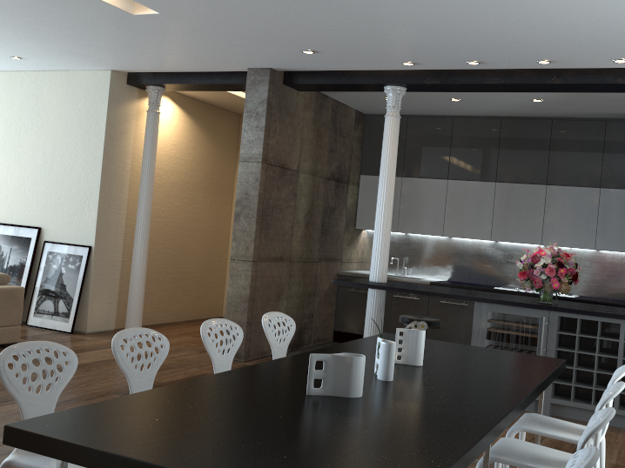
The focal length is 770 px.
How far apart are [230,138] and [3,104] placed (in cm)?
315

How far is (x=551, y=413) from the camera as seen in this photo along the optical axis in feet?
21.9

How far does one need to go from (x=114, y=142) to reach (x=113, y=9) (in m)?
2.93

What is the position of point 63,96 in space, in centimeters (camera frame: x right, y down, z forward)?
(-292, -160, 894)

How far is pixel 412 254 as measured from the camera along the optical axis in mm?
10287

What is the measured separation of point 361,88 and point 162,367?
11.2ft

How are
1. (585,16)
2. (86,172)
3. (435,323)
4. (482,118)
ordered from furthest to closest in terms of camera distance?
(482,118), (86,172), (435,323), (585,16)

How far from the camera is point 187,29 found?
6.50 meters

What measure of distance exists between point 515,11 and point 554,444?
3092 millimetres

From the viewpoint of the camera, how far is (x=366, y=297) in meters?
9.69

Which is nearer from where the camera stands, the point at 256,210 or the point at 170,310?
the point at 256,210

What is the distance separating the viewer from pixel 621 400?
21.9 ft

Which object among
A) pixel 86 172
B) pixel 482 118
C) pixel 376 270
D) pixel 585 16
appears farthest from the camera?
pixel 482 118

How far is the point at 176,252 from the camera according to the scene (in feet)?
33.2

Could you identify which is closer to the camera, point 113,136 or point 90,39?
point 90,39

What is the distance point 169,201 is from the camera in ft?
32.4

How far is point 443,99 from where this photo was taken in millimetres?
8708

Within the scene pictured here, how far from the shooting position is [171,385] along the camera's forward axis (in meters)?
3.02

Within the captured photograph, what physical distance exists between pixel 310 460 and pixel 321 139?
707 centimetres

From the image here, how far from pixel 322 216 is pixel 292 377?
5.92 meters

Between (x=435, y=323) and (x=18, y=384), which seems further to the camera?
(x=435, y=323)

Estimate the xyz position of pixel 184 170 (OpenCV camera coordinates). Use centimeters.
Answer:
(-169, -84, 1013)

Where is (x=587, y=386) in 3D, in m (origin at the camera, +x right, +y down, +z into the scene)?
(2.29, 1.27, 6.51)
